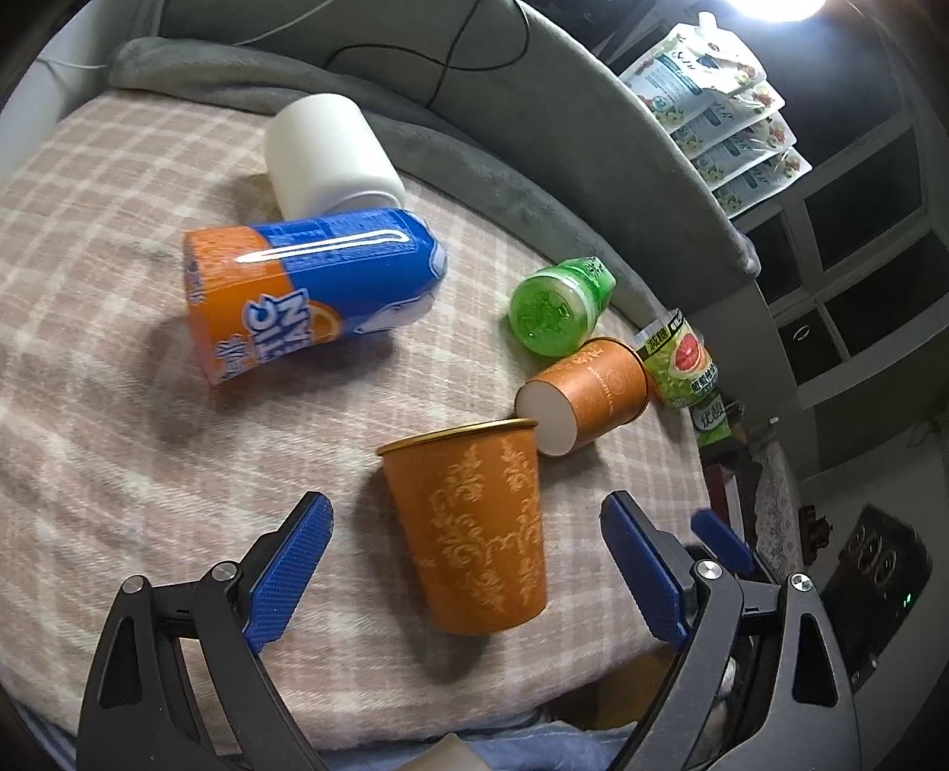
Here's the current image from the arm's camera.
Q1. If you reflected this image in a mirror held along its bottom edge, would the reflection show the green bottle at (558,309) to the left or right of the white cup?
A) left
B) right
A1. B

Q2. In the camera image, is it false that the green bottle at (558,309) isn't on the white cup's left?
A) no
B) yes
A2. A

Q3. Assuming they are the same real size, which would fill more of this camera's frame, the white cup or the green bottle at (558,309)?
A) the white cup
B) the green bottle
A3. A

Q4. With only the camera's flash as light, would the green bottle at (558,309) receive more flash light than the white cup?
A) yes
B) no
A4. B

